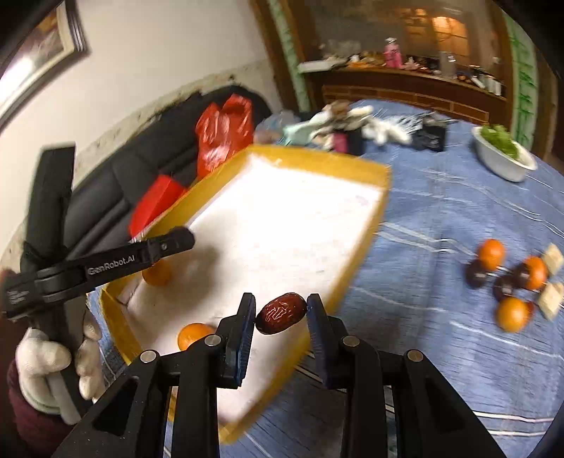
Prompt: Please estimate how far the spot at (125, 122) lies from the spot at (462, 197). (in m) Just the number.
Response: 1.41

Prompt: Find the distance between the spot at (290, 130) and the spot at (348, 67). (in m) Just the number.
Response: 0.96

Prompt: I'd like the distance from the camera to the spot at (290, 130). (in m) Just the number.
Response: 0.33

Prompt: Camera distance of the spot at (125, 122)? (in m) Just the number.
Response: 0.84

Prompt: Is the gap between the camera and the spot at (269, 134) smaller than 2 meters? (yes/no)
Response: yes

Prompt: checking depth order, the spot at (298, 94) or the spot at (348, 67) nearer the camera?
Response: spot at (348, 67)

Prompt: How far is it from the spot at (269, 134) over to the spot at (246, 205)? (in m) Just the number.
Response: 0.81

